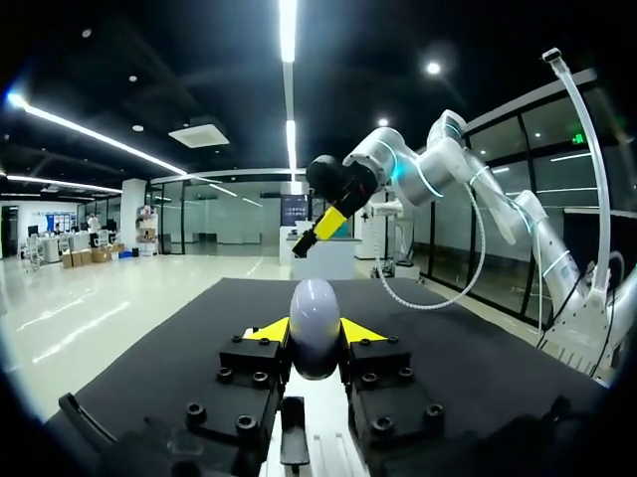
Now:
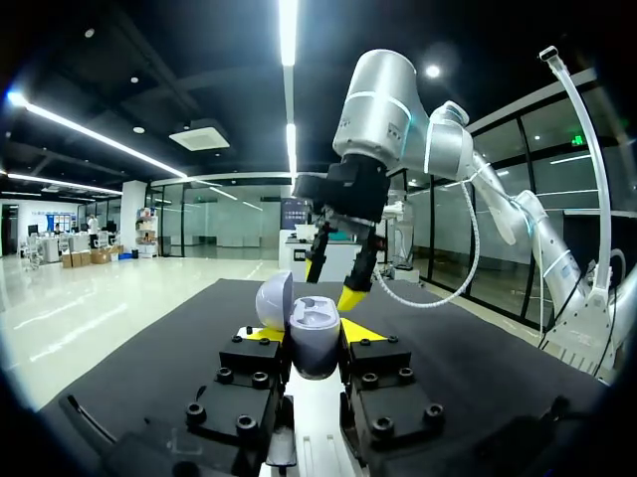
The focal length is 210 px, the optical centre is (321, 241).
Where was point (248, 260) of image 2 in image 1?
[248, 257]
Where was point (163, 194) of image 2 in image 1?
[163, 191]
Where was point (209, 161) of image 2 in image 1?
[209, 158]
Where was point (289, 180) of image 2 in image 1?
[289, 176]
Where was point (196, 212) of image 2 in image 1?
[196, 209]
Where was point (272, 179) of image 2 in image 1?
[272, 175]
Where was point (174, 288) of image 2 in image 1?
[175, 286]
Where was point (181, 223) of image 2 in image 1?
[181, 220]
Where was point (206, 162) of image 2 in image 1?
[206, 159]
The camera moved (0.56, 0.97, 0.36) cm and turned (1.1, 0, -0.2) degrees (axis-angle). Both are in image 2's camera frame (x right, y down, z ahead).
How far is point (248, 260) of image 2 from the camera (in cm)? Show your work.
In image 1: (248, 257)
Lens distortion: small
Without the rotation = (248, 257) rotated by (-1.1, 0, 0.2) degrees = (248, 261)
Disparity in y = 261 - 260 = 1 px, too small to triangulate
Depth ~ 473.6 cm
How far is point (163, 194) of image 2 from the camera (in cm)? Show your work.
In image 1: (163, 191)
Lens distortion: too large to triangulate
Depth ~ 460.5 cm
